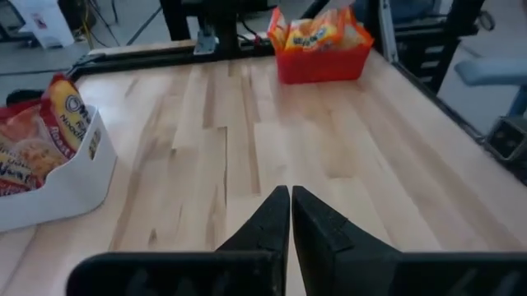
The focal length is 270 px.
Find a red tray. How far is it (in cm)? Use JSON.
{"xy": [315, 66], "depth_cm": 52.3}
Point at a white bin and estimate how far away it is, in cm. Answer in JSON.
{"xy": [74, 190], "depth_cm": 30.3}
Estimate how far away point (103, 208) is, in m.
0.336
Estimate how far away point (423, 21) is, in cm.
72.4
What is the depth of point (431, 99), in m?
0.476
